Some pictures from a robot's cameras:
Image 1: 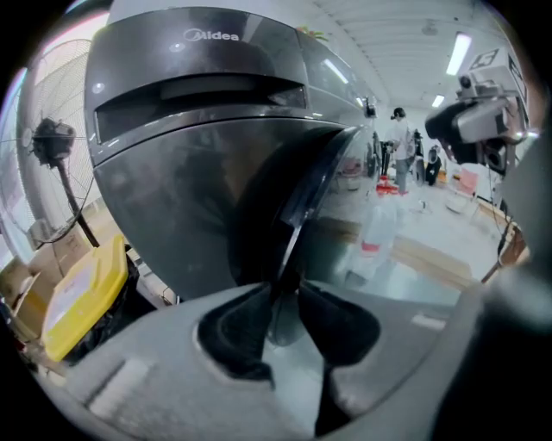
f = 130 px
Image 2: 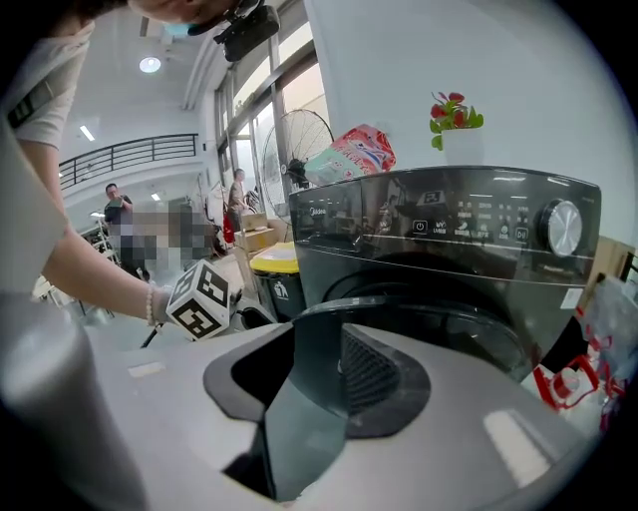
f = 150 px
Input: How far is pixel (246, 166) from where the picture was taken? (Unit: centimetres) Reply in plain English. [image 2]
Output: That's 228.8 cm.
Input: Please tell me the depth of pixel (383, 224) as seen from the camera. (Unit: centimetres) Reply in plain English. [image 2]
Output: About 20.9 cm from the camera.
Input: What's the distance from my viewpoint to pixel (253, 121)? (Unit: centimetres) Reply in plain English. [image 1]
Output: Estimated at 9.4 cm.
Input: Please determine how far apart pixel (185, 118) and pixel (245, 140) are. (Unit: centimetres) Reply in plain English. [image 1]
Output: approx 4.9 cm
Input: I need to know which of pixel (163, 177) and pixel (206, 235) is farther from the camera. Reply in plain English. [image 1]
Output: Pixel (206, 235) is farther.
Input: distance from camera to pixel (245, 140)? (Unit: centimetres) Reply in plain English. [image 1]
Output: Around 9.7 cm.
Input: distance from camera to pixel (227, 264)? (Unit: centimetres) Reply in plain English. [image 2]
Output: Roughly 220.3 cm from the viewpoint.
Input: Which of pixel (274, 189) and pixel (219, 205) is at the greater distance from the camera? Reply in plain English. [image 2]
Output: It's pixel (219, 205).
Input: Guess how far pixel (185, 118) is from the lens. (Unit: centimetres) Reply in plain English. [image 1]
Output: 6.4 cm, roughly.
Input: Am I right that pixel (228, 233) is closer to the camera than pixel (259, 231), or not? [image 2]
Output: No.
